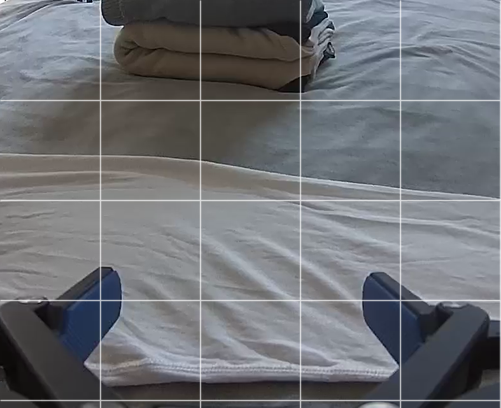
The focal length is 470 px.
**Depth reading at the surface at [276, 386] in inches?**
7.2 inches

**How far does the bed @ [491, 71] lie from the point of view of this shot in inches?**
17.6 inches

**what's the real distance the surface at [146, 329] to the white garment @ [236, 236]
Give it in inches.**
3.0 inches

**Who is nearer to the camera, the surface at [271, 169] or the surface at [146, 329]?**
The surface at [146, 329]

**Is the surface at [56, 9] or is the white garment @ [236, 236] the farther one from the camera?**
The surface at [56, 9]

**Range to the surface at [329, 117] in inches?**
14.4 inches

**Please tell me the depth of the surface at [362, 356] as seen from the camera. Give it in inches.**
7.5 inches

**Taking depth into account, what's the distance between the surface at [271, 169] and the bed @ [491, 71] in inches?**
11.9 inches

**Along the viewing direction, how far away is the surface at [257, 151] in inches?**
12.9 inches

